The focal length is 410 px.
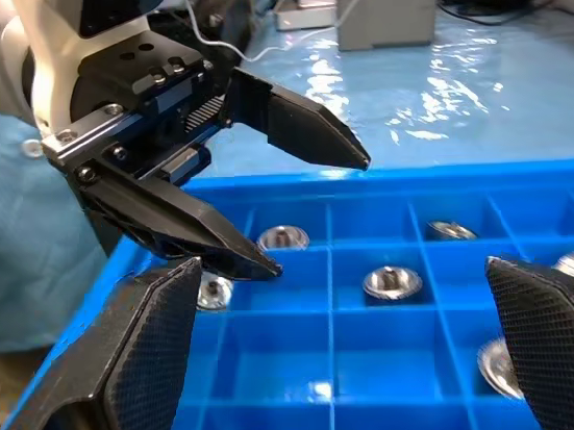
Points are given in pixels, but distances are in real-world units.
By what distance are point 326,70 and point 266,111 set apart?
55.0 cm

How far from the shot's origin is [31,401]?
0.188ft

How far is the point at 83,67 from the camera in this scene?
0.149 m

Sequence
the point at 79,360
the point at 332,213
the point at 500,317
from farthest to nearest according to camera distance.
the point at 332,213
the point at 500,317
the point at 79,360

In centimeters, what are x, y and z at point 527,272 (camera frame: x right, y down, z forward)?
(5.1, 1.2, 8.5)

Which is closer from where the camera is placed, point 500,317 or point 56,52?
point 500,317

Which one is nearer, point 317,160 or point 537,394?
point 537,394

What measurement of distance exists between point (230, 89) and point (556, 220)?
0.766 ft

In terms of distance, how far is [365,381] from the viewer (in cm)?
20.0

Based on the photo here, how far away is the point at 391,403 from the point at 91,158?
14.4 centimetres

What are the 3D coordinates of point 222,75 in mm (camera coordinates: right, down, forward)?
(-28, -61, 181)

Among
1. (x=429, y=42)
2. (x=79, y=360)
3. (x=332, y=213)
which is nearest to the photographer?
(x=79, y=360)

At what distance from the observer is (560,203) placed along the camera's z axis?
26.8cm

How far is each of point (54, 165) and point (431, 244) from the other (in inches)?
7.75

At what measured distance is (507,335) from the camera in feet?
0.305

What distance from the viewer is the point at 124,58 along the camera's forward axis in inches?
6.17

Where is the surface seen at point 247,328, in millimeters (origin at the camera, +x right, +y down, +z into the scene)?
(-21, 60, 213)

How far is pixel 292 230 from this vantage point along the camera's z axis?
28.0cm

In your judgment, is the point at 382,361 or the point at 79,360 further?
the point at 382,361

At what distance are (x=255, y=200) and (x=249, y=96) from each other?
0.111 meters

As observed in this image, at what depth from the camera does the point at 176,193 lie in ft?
0.440

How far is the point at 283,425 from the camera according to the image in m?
0.173

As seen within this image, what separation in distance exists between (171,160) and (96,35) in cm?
5.1
